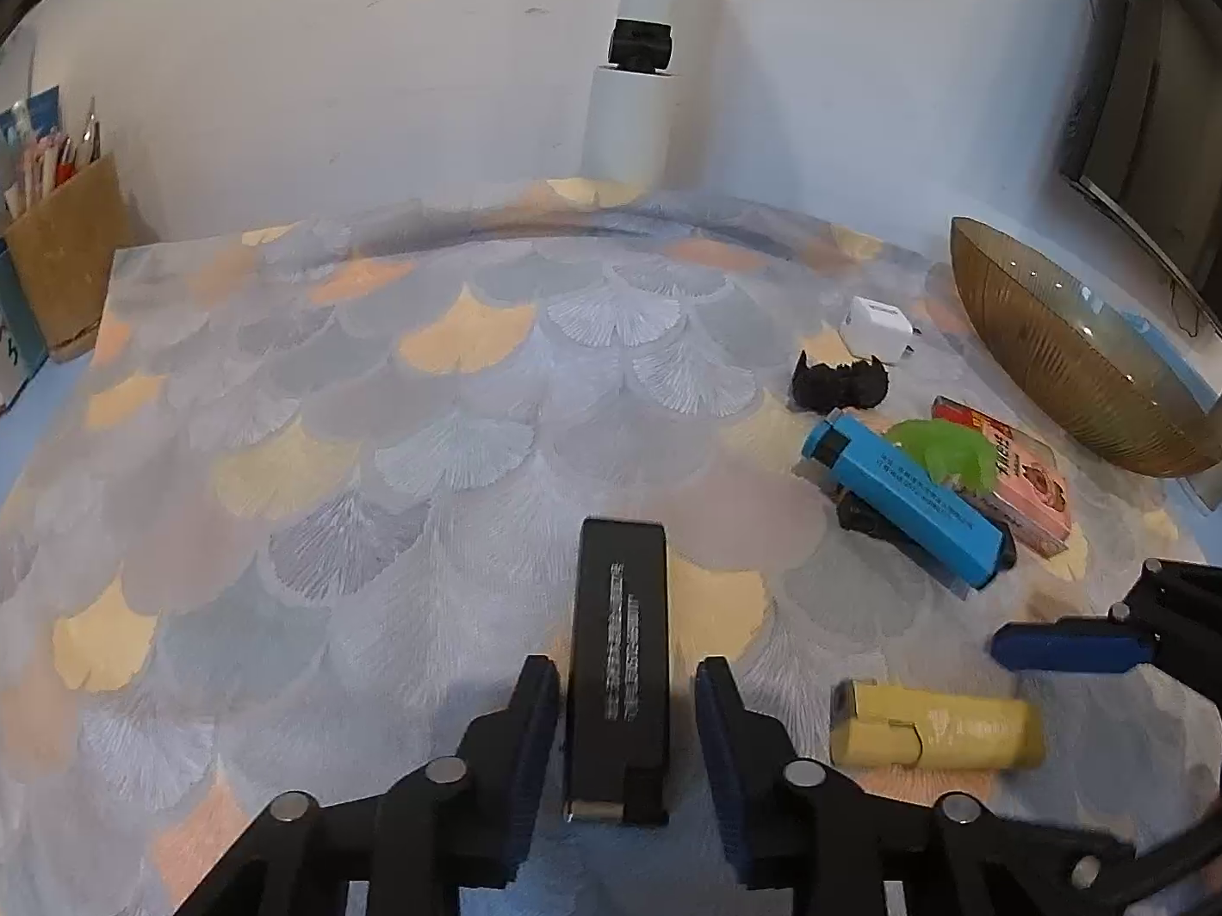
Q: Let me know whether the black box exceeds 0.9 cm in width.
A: yes
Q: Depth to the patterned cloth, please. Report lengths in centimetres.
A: 13.7 cm
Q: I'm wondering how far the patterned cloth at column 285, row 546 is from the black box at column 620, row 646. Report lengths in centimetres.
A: 10.5 cm
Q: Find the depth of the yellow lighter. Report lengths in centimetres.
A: 11.8 cm
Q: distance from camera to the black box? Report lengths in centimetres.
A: 12.2 cm
